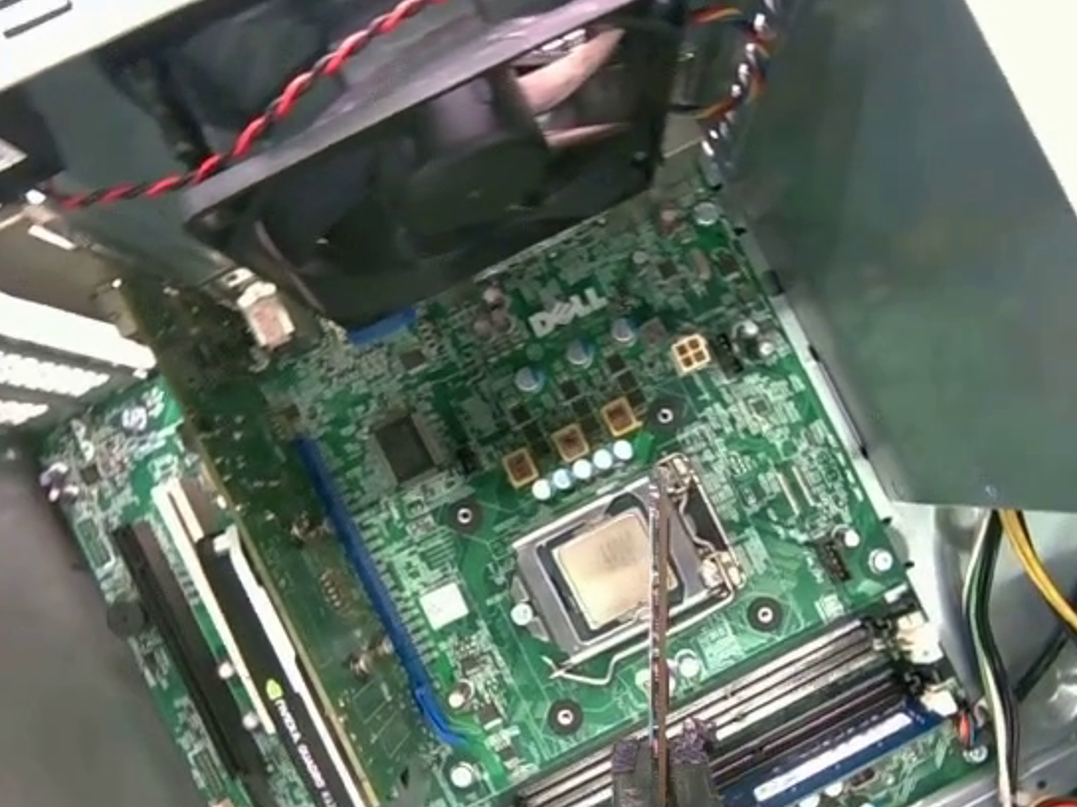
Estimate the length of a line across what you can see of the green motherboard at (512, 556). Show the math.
True size ≈ 25.1 cm
Opposite edges: (127, 640), (857, 482)
Apparent size = √((857 − 127)² + (640 − 482)²) = 747 px
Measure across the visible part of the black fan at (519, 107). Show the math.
True size ≈ 9.0 cm
Opposite edges: (228, 253), (680, 27)
Apparent size = √((680 − 228)² + (253 − 27)²) = 505 px
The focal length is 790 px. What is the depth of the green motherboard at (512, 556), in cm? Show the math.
Distance = focal length × true size / apparent size = 790 × 25.1 / 747 = 26.5 cm
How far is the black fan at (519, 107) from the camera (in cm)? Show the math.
Distance = focal length × true size / apparent size = 790 × 9.0 / 505 = 14.1 cm
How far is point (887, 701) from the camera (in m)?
0.256
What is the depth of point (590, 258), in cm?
26.7
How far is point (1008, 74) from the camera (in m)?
0.127
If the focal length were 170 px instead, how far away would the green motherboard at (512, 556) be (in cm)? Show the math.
Distance = focal length × true size / apparent size = 170 × 25.1 / 747 = 5.7 cm
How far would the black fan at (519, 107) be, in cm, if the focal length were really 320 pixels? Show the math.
Distance = focal length × true size / apparent size = 320 × 9.0 / 505 = 5.7 cm
